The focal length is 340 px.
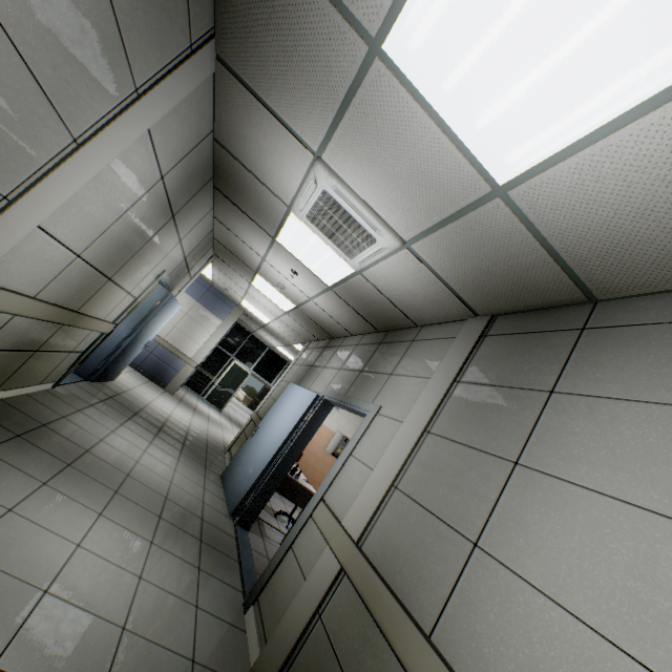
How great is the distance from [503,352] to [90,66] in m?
3.05

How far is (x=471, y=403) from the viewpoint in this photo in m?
2.47

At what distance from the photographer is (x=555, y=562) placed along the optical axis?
144 centimetres

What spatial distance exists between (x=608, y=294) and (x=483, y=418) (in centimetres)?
108

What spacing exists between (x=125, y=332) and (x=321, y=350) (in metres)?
3.64

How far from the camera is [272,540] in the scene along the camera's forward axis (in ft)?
16.1

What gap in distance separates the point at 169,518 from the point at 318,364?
356 centimetres

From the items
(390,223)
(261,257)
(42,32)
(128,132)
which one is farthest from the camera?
(261,257)

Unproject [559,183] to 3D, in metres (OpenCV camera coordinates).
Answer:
(1.13, -0.78, 1.71)

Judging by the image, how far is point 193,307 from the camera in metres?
10.2

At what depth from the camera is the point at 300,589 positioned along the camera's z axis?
255 centimetres

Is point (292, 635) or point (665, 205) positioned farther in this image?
point (292, 635)

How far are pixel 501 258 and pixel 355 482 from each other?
2176 mm

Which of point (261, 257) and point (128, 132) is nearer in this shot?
point (128, 132)

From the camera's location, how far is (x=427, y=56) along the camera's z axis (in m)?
1.59

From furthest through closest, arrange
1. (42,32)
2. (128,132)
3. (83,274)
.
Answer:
(83,274) > (128,132) > (42,32)

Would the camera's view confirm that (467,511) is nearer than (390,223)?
Yes

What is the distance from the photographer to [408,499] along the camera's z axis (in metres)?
2.34

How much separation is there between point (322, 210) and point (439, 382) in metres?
1.88

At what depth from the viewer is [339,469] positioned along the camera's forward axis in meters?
3.29

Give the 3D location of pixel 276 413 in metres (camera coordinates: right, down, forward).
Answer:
(-1.03, 1.34, 5.84)

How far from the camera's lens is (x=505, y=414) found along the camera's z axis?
217 cm

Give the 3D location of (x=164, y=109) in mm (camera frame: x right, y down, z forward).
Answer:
(-1207, -1592, 2363)
